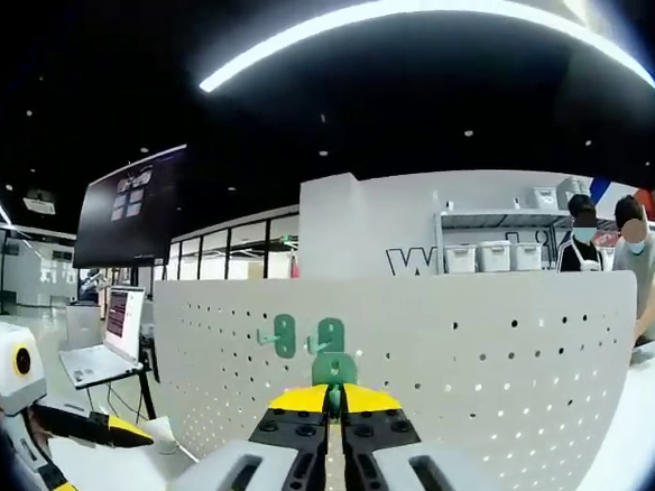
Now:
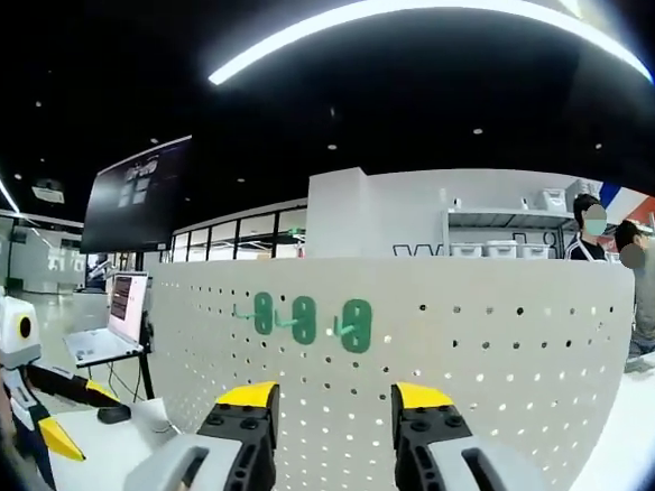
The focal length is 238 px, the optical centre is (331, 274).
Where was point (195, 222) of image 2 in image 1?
[186, 232]
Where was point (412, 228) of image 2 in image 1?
[404, 231]
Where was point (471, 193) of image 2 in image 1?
[464, 194]
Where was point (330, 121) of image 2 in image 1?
[322, 127]
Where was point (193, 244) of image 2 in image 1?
[184, 254]
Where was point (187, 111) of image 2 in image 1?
[178, 119]
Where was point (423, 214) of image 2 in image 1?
[416, 218]
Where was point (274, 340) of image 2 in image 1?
[295, 365]
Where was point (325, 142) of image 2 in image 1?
[317, 149]
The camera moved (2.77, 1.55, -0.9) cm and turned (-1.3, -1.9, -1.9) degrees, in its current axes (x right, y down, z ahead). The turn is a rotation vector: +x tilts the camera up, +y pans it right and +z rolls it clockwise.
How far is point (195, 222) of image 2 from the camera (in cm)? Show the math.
Same point in image 1: (186, 232)
Lens distortion: too large to triangulate
Depth by eye ≈ 485.7 cm
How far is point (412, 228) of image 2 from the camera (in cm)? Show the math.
Same point in image 1: (404, 231)
Lens distortion: small
With the camera's turn undone = (404, 231) rotated by (1.3, 1.9, 1.9) degrees = (415, 228)
Disparity in x = 415 - 412 = 3 px, too small to triangulate
Depth by eye ≈ 261.1 cm
